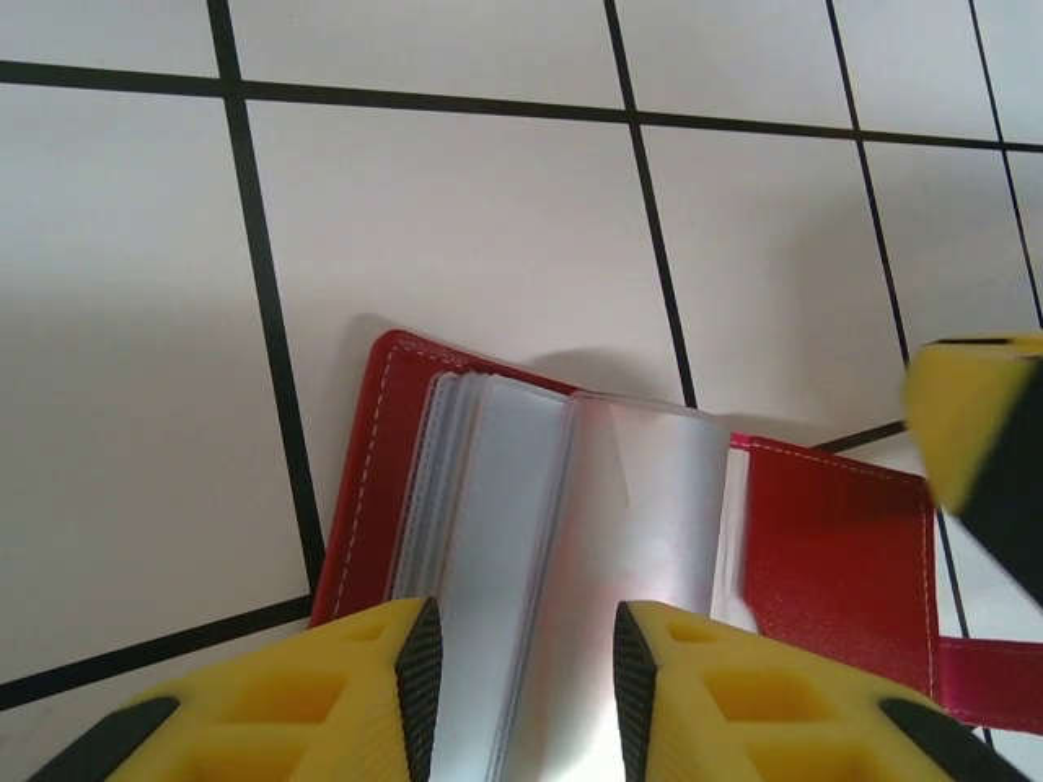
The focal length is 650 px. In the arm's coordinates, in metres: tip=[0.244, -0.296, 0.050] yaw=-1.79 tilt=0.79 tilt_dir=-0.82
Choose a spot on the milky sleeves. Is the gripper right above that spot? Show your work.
Milky sleeves: at (563, 538)
Going straight down, the gripper lands at: (452, 603)
Error right in the image ≈ 0.020 m
Error up in the image ≈ 0.011 m
Image right, in the arm's axes = (cos(yaw), sin(yaw)) = (cos(-1.79), sin(-1.79)) = (-0.217, -0.976)
Image up, in the arm's axes = (-sin(yaw), cos(yaw)) = (0.976, -0.217)
Move = error right × image right + error up × image up = 0.020 × (-0.217, -0.976) + 0.011 × (0.976, -0.217) = (0.006, -0.022) m
New position = tip + move = (0.244, -0.296) + (0.006, -0.022) = (0.250, -0.318) m
Distance to move = √(0.006² + (-0.022)²) = 0.023 m
Lined up (within 0.02 m)? 0.023 ≥ 0.02, so no
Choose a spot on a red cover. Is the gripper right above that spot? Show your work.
Red cover: at (831, 562)
Going straight down, the gripper lands at: (452, 603)
Error right in the image ≈ 0.105 m
Error up in the image ≈ 0.002 m
Image right, in the arm's axes = (cos(yaw), sin(yaw)) = (cos(-1.79), sin(-1.79)) = (-0.217, -0.976)
Image up, in the arm's axes = (-sin(yaw), cos(yaw)) = (0.976, -0.217)
Move = error right × image right + error up × image up = 0.105 × (-0.217, -0.976) + 0.002 × (0.976, -0.217) = (-0.021, -0.103) m
New position = tip + move = (0.244, -0.296) + (-0.021, -0.103) = (0.223, -0.399) m
Distance to move = √((-0.021)² + (-0.103)²) = 0.105 m
Lined up (within 0.02 m)? 0.105 ≥ 0.02, so no
